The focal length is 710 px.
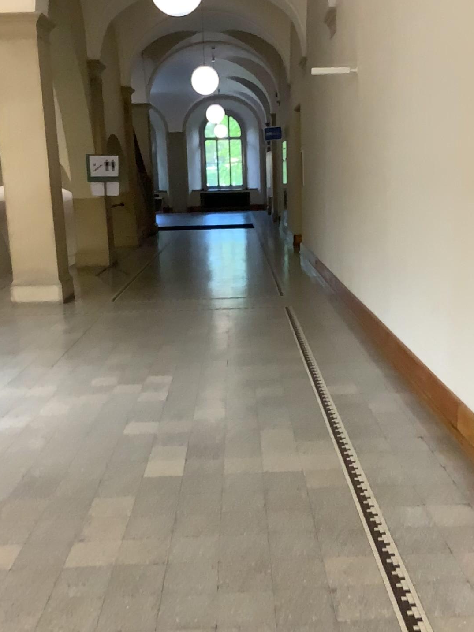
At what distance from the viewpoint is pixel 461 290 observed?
12.2ft

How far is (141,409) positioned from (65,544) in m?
1.66

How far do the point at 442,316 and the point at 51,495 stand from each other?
2.37 meters

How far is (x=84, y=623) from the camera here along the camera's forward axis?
2.37 metres

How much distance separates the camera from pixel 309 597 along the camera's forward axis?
2472 millimetres

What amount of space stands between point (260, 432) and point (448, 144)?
6.31 feet

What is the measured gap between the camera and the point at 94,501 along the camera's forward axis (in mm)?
3255

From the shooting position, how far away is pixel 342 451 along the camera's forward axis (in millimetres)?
3733

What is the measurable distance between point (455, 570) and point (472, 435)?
41.2 inches

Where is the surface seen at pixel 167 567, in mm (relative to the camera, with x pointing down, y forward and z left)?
(956, 2693, 263)

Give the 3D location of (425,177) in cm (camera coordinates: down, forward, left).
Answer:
(-86, 435, -117)

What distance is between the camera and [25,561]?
2.77 meters

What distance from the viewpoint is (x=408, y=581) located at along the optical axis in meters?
2.53

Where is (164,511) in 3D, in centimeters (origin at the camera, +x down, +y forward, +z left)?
(87, 314, 32)

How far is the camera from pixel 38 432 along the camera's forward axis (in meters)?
4.16

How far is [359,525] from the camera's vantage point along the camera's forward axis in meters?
2.97
